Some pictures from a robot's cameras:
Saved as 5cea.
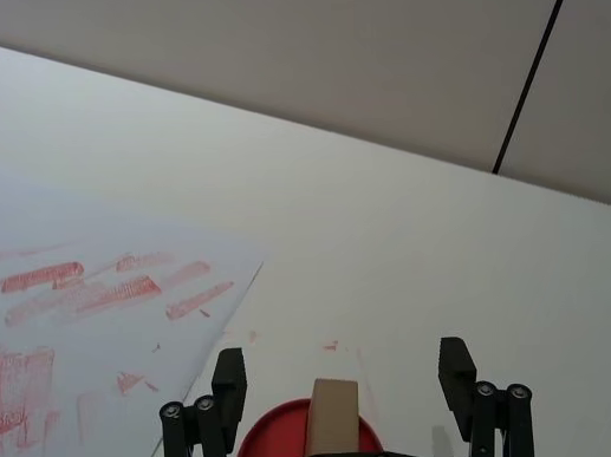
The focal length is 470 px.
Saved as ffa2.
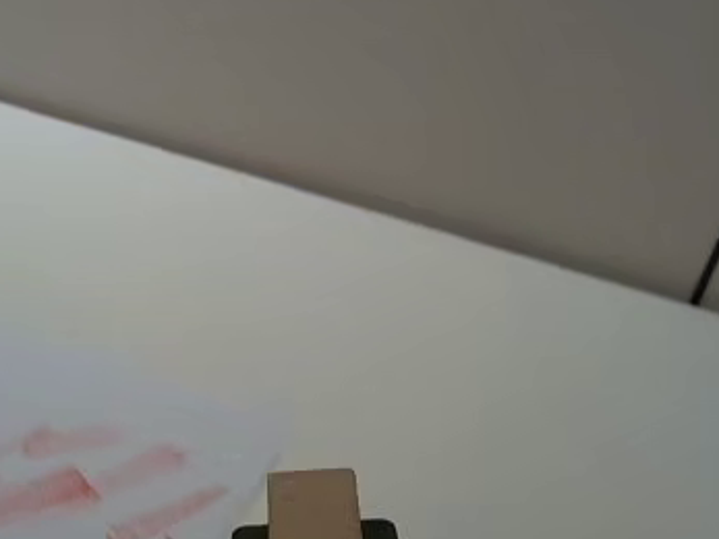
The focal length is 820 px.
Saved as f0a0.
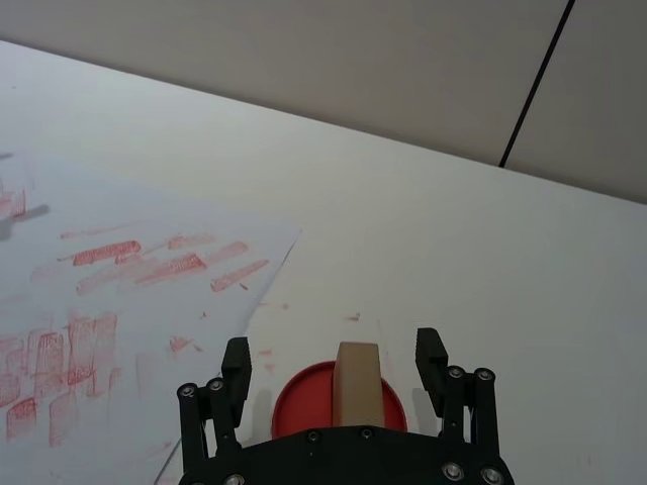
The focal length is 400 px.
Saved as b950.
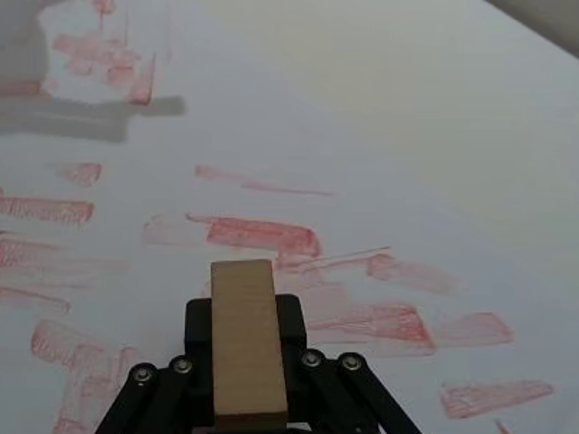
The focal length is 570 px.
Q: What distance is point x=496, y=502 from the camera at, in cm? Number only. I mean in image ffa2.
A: 28.7
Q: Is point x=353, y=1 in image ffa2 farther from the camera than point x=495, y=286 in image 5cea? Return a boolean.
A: true
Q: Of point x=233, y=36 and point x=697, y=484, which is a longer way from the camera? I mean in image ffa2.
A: point x=233, y=36
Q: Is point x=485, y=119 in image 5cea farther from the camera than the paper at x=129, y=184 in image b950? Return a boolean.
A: true
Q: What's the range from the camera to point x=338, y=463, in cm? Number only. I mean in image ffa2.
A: 29.0
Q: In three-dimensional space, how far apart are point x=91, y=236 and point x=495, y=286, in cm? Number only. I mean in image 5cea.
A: 26.7
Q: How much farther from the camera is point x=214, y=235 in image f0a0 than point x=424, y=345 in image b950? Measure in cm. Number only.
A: 8.3
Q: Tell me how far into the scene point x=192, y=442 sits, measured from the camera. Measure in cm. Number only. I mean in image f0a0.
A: 12.8
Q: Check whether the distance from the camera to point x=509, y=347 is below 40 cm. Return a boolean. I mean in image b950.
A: true
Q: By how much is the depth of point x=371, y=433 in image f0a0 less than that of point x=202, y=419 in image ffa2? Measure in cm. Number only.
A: 18.6
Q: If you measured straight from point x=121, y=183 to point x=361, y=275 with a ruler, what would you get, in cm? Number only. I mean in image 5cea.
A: 18.9
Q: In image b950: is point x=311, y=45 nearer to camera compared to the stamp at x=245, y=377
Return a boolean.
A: false
